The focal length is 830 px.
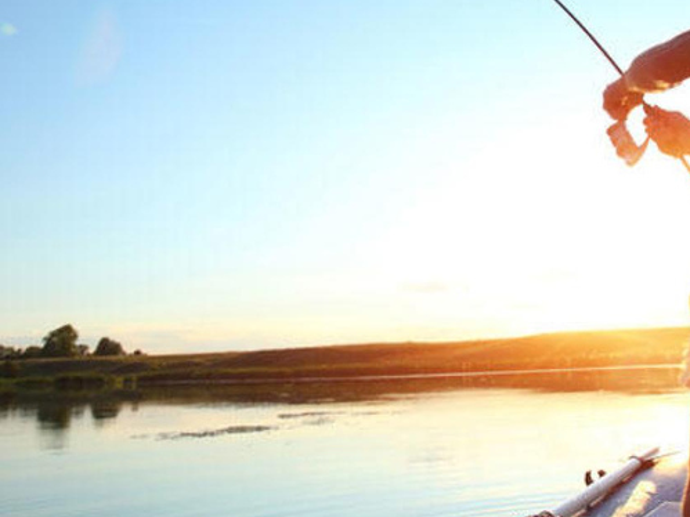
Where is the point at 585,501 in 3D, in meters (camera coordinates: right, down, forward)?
(1.51, 1.52, 5.17)

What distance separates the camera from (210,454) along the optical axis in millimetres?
17503

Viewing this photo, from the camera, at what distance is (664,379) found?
1398 inches

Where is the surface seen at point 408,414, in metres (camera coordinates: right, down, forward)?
(1.88, 4.57, 24.53)

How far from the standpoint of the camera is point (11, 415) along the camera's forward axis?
32213 millimetres

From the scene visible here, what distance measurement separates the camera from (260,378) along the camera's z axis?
6881 centimetres

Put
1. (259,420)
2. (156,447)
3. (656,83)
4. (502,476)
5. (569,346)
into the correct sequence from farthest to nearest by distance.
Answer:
(569,346) → (259,420) → (156,447) → (502,476) → (656,83)

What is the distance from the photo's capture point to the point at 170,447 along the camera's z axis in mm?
19166

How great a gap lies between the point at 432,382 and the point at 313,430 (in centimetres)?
2738

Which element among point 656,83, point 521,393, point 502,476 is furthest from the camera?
point 521,393

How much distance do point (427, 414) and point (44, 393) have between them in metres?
36.2

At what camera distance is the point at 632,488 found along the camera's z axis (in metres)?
5.66

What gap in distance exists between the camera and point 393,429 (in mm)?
20274

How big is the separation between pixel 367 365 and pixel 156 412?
147 feet

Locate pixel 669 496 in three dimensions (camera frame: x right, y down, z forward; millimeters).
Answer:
(2188, 1608, 5503)

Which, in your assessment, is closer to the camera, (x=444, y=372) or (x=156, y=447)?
(x=156, y=447)

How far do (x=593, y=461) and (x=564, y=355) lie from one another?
53.3 metres

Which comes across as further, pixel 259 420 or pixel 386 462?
pixel 259 420

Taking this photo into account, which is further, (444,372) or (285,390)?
(444,372)

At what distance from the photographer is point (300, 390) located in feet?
149

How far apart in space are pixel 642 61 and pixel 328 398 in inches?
1321

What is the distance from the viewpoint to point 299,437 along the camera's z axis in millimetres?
19474

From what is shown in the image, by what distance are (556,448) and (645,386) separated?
1767 centimetres
